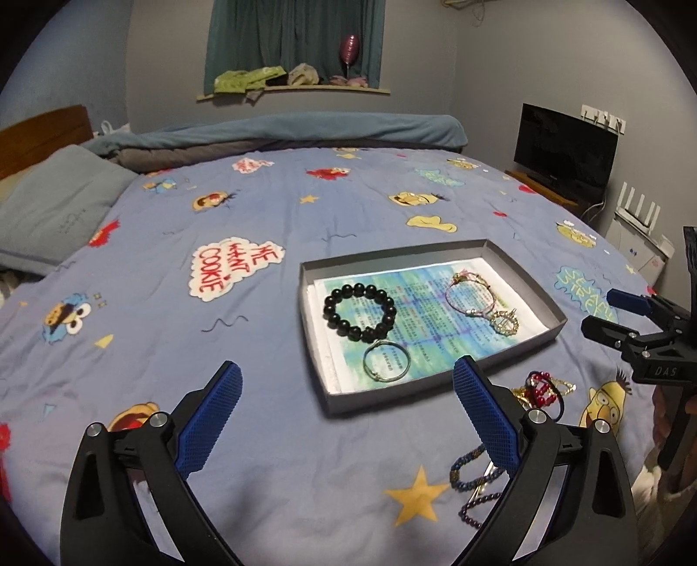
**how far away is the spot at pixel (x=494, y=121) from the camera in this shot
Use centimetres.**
159.4

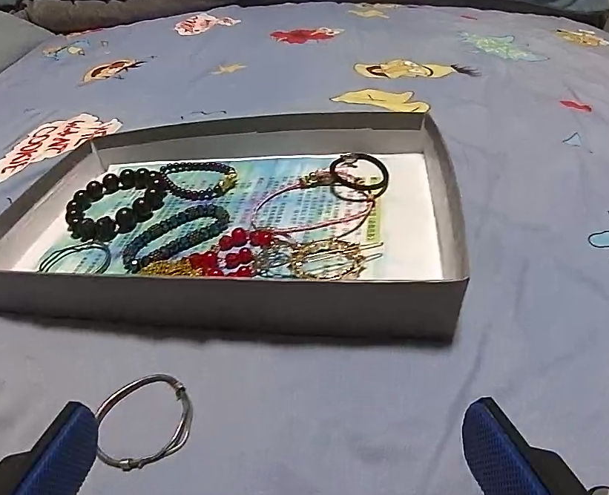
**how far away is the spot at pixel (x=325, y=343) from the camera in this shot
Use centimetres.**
20.0

